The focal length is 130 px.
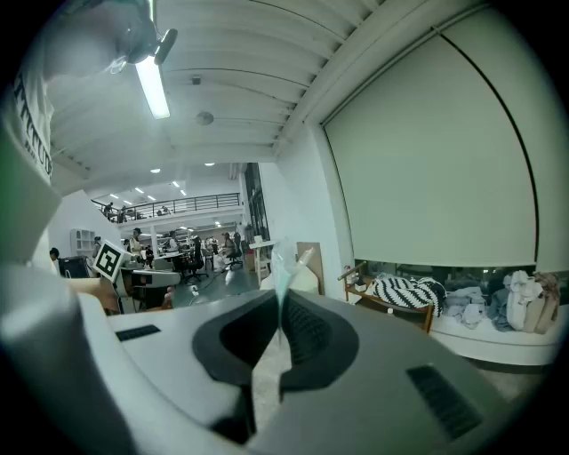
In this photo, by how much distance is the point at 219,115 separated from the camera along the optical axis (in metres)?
1.454

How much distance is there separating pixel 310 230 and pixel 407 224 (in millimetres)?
1245

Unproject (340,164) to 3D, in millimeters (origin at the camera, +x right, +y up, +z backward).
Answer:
(726, 737, -1504)

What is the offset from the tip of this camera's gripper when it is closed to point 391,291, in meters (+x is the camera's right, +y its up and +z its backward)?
(0.722, -0.389, -0.574)

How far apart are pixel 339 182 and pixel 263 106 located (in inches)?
57.70

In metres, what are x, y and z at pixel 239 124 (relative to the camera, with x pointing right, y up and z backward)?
(-0.655, 1.539, -1.747)

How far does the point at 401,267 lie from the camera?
1.455 m

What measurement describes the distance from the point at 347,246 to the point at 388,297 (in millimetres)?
888

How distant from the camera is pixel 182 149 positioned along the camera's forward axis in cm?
184.1

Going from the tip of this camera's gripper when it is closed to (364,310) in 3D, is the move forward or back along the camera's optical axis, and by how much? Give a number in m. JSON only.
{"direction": "back", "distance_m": 0.043}

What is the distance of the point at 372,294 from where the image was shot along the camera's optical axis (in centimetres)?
84.2

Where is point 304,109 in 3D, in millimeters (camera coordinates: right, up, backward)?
(296, 1516, -1445)

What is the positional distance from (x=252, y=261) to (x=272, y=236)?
846 millimetres

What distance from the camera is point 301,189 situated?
6.603ft

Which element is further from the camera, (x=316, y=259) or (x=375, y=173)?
(x=316, y=259)

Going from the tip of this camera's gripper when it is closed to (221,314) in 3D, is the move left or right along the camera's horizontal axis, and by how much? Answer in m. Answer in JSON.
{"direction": "left", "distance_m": 0.027}

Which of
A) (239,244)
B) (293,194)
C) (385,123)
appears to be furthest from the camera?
(239,244)

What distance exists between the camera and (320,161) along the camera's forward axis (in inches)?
60.19

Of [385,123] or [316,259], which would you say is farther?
[316,259]

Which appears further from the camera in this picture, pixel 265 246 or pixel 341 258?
pixel 265 246

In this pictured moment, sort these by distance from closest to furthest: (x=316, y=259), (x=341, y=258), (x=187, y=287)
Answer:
1. (x=341, y=258)
2. (x=316, y=259)
3. (x=187, y=287)

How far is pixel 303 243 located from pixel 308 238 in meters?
0.184

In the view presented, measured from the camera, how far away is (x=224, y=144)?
2158 millimetres

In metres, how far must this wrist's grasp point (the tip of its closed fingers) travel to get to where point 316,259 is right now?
1.907

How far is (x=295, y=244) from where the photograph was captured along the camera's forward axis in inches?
96.89

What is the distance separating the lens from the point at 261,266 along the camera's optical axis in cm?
266.7

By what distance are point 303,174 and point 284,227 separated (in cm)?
124.7
